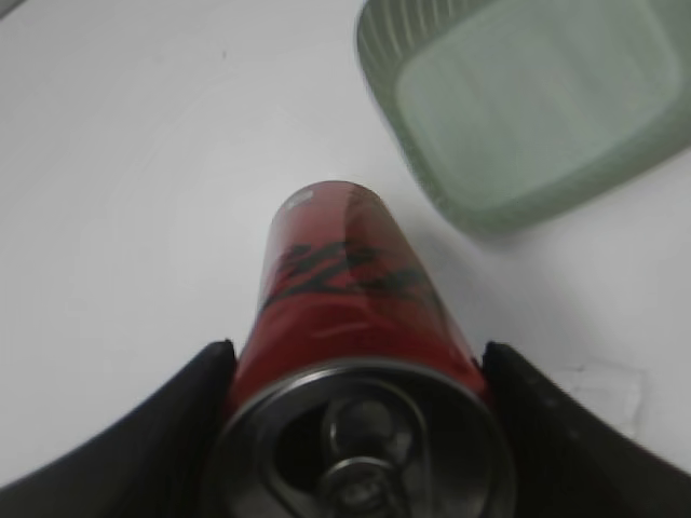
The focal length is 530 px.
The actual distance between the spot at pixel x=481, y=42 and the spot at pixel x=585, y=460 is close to 33.6cm.
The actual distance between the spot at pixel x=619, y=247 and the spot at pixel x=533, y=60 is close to 13.7cm.
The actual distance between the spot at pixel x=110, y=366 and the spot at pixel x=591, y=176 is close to 35.6cm.
